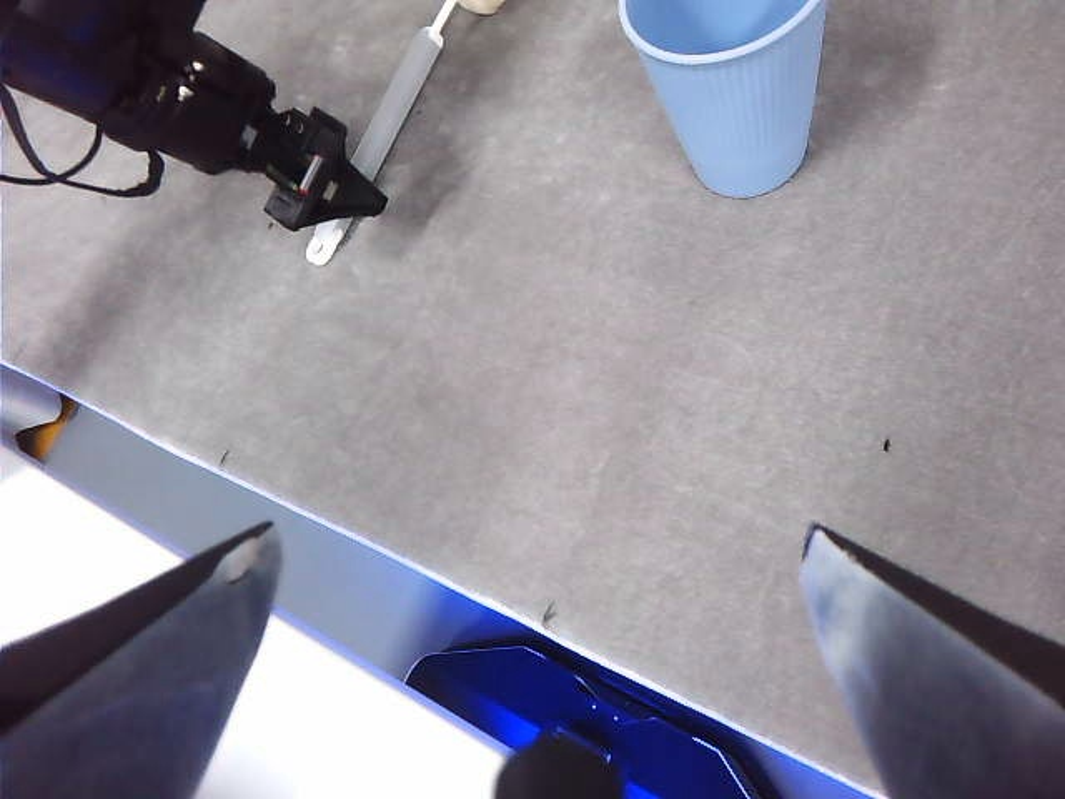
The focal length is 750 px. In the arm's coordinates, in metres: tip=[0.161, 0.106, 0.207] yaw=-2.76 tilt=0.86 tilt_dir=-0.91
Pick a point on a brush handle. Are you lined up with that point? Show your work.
Brush handle: at (391, 117)
Spot straight below the gripper: (693, 666)
Offset right in the image ≈ -0.156 m
Offset up in the image ≈ 0.325 m
Image right, in the arm's axes = (cos(yaw), sin(yaw)) = (cos(-2.76), sin(-2.76)) = (-0.928, -0.372)
Image up, in the arm's axes = (-sin(yaw), cos(yaw)) = (0.372, -0.928)
Move = offset right * image right + offset up * image up = -0.156 * (-0.928, -0.372) + 0.325 * (0.372, -0.928) = (0.266, -0.244) m
Goal = tip + move = (0.161, 0.106) + (0.266, -0.244) = (0.427, -0.138) m
Length of the move = sqrt(0.266^2 + (-0.244)^2) = 0.361 m
Lined up (within 0.02 m)? 0.361 >= 0.02, so no
